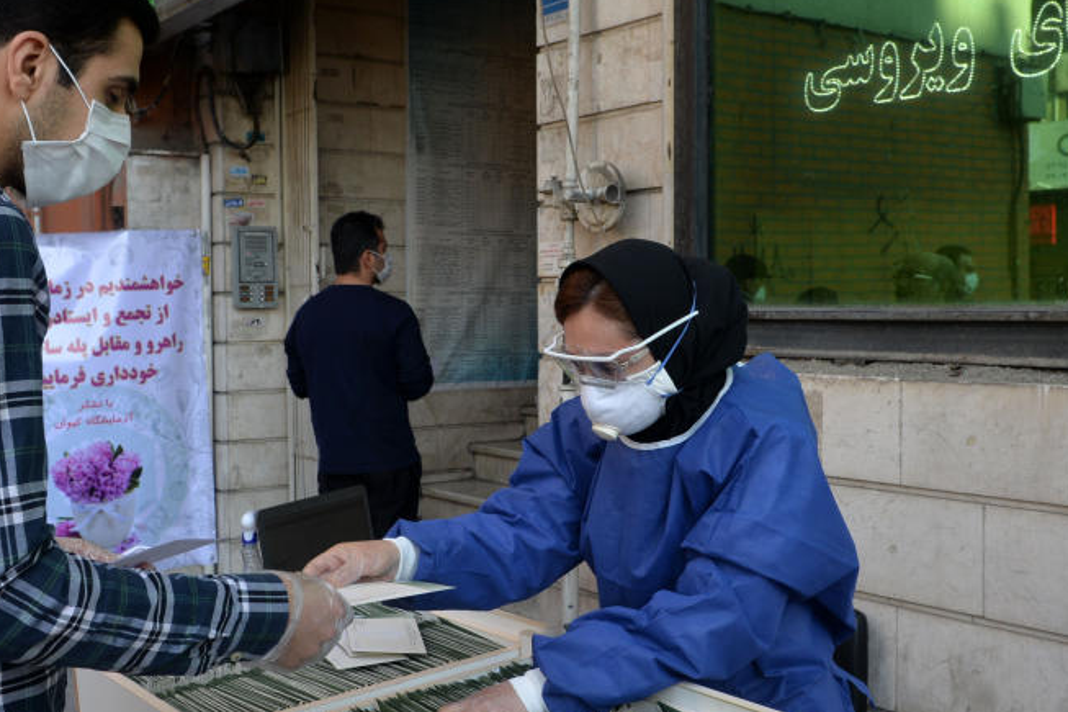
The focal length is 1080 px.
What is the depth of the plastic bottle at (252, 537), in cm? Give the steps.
Endpoints: (246, 512), (253, 572)
Physical span ≈ 15.5 cm
Span in pixels = √((253 − 246)² + (572 − 512)²) = 60 px
Depth = focal length × physical span ÷ span in pixels = 1080 × 15.5 ÷ 60 = 279.0 cm
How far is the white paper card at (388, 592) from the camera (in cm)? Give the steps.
Endpoints: (344, 599), (450, 586)
Physical span ≈ 17.2 cm
Span in pixels = √((450 − 344)² + (599 − 586)²) = 107 px
Depth = focal length × physical span ÷ span in pixels = 1080 × 17.2 ÷ 107 = 173.6 cm
